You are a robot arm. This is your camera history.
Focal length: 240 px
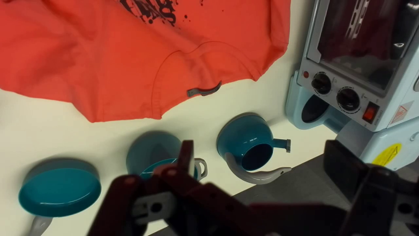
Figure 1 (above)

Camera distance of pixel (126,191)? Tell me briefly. It's about 101 mm away.
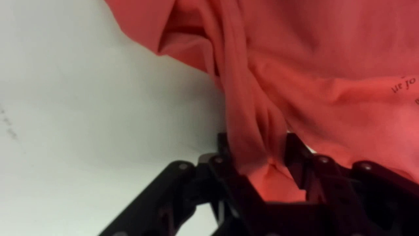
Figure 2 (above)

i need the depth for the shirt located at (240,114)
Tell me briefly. Approximately 144 mm.
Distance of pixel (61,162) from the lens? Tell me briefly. About 166 mm.
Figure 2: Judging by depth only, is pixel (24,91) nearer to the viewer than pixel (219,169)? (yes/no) No.
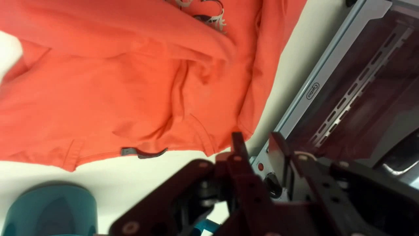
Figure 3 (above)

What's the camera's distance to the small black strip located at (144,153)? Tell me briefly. Roughly 349 mm.
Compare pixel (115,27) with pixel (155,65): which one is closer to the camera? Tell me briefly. The closer one is pixel (115,27).
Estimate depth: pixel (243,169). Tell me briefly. 116 mm or so.
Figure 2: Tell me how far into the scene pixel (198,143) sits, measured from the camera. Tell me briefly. That's 175 mm.
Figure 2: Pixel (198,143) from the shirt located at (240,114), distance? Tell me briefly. roughly 46 mm
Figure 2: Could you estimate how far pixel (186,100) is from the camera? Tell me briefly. Depth: 168 mm.
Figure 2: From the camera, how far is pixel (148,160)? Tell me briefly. It's 172 mm away.
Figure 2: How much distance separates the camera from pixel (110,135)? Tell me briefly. About 166 mm from the camera.
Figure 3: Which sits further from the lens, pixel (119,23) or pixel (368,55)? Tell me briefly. Probably pixel (368,55).
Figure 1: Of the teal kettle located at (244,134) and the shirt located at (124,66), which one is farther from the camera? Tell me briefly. The teal kettle is further.
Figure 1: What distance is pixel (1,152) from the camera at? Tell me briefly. Maybe 343 mm.
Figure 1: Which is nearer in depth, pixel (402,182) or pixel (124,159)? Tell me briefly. Looks like pixel (402,182).
